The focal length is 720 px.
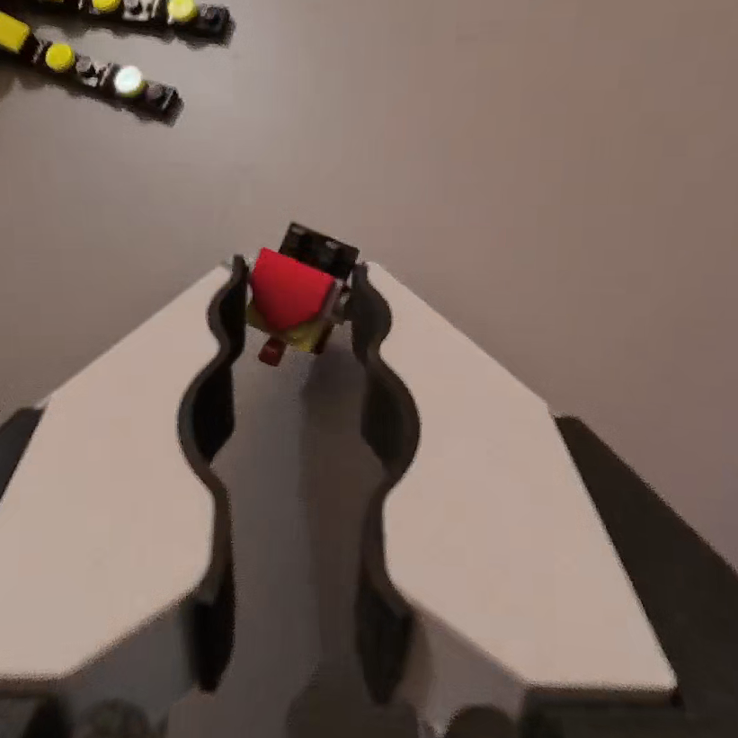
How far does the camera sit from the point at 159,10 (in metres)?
0.195

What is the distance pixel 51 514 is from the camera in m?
0.077

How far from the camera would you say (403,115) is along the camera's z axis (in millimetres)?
187

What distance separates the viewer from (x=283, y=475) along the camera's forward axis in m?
0.169

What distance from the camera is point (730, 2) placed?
185 mm

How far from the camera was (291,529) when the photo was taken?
0.544ft

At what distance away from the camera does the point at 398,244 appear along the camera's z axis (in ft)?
0.587

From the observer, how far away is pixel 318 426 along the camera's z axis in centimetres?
17.0
